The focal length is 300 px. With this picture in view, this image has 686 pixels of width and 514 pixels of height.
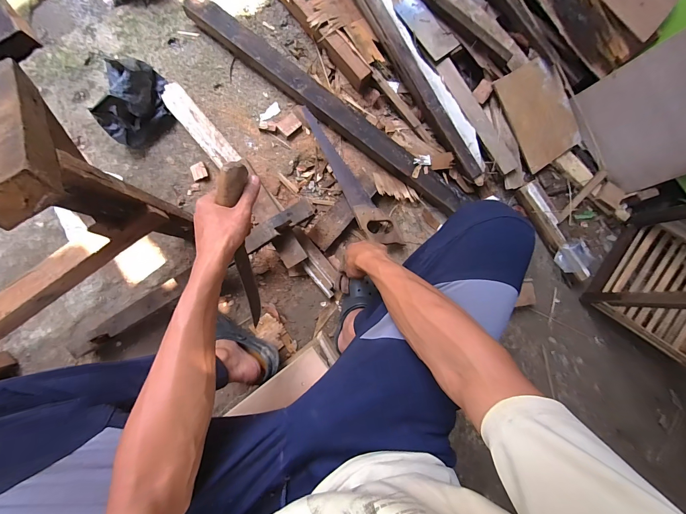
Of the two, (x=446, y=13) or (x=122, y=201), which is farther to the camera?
(x=446, y=13)

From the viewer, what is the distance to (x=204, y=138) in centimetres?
74.8

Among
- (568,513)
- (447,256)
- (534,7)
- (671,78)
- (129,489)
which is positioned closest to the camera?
(568,513)

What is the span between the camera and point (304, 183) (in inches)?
32.49

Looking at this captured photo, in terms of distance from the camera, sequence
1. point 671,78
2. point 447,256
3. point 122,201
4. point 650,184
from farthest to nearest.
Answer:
point 650,184
point 671,78
point 122,201
point 447,256

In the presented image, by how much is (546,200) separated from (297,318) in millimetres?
750

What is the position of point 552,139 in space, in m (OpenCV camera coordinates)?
(0.575, -0.322, 0.832)

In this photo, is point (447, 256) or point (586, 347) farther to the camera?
point (586, 347)

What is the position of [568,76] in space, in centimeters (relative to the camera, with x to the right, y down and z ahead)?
(59.3, -47.5, 79.7)

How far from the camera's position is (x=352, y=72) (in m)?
0.799

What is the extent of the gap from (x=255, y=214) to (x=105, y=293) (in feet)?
1.388

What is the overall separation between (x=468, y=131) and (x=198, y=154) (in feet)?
2.297

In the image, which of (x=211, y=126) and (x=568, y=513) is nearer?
(x=568, y=513)

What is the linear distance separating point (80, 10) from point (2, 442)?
103.2 centimetres

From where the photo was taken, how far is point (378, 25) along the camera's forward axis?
764mm

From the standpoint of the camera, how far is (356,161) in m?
0.830

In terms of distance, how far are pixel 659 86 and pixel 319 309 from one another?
0.981 meters

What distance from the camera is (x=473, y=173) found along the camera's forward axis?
2.575 ft

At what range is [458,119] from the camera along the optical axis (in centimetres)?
77.5

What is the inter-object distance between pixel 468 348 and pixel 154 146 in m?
0.849

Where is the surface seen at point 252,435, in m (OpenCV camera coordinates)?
(-0.116, 0.228, 0.388)

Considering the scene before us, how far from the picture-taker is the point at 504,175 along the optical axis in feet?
2.696

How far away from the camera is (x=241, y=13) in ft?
2.726
